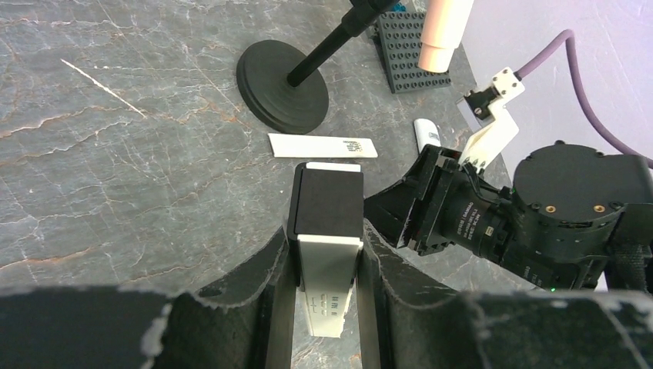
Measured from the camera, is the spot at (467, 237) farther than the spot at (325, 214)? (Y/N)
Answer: Y
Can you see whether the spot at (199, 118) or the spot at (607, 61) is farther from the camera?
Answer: The spot at (607, 61) is deeper.
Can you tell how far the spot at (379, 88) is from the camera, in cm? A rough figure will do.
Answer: 51 centimeters.
